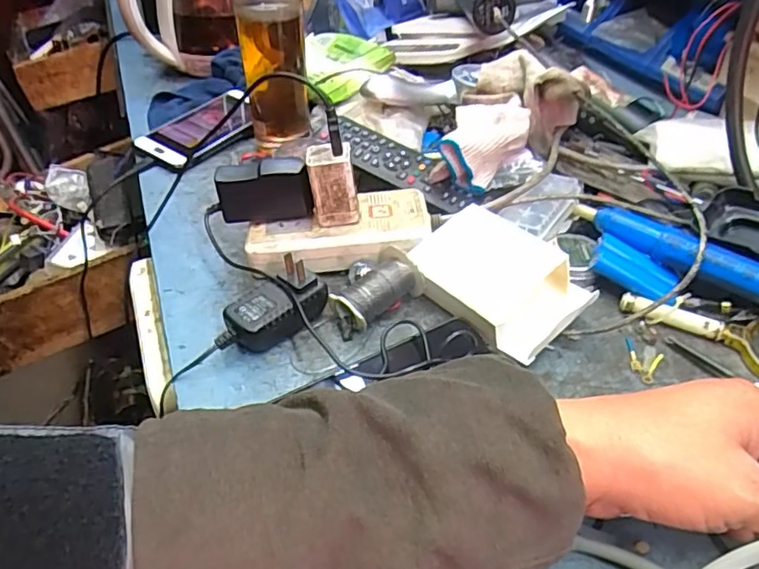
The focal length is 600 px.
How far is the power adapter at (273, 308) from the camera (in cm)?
43.1
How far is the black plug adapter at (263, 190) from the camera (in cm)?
47.5
